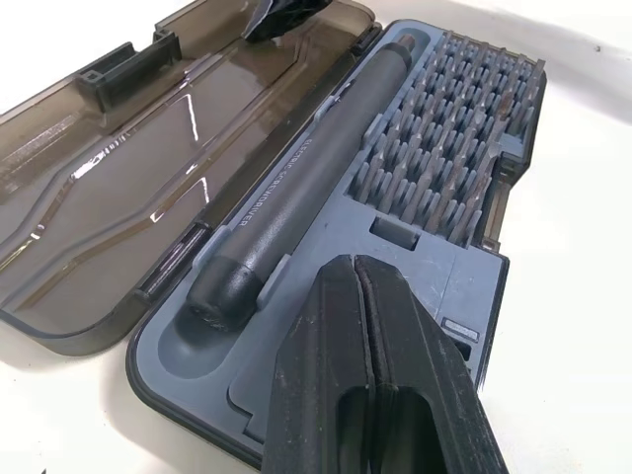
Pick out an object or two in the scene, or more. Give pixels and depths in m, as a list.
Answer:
- driver handle [297, 197]: 0.115 m

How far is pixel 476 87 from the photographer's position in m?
0.168

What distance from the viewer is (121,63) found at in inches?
6.18

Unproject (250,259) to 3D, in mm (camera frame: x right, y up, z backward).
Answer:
(-17, -5, -100)

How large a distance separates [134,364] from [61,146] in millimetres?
95

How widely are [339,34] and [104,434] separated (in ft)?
0.642

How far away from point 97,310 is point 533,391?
12.5 cm

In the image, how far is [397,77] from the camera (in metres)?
0.159

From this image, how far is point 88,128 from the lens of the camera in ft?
0.482

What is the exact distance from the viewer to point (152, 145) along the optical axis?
145 mm

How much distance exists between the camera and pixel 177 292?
0.329 feet

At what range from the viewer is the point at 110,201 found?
12.8 centimetres

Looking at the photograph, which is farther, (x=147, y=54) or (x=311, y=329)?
(x=147, y=54)

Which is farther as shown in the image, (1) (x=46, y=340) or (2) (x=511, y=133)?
(2) (x=511, y=133)

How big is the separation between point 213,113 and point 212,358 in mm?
105

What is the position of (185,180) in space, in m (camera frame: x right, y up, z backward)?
(-0.046, 0.021, -0.137)

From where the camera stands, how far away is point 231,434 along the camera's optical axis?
0.273 ft

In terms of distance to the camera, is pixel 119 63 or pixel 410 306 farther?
pixel 119 63
